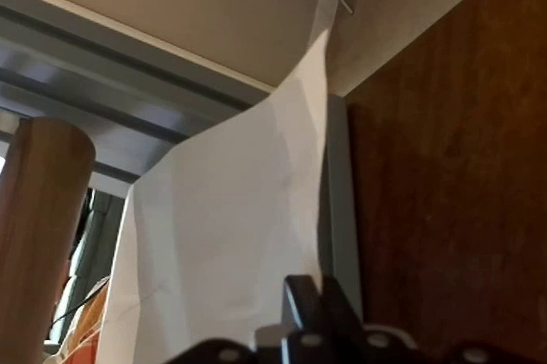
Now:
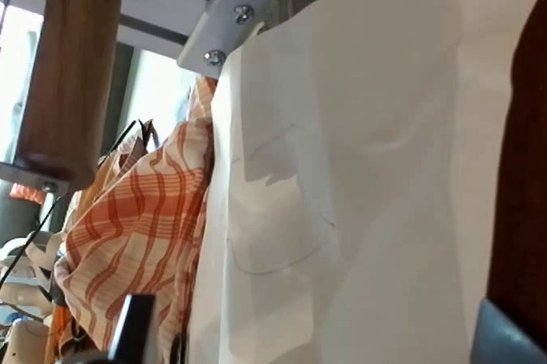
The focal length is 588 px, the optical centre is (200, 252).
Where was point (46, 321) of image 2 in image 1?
out of view
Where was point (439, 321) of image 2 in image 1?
out of view
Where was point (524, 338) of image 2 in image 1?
on the gripper
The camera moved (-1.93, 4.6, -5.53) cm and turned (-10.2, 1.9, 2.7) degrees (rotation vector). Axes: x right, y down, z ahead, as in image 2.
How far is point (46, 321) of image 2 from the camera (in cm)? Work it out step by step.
Same point in image 1: out of view, so can't triangulate
Depth ≈ 106.3 cm
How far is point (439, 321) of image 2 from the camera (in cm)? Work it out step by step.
Same point in image 1: out of view, so can't triangulate
Depth ≈ 19.8 cm
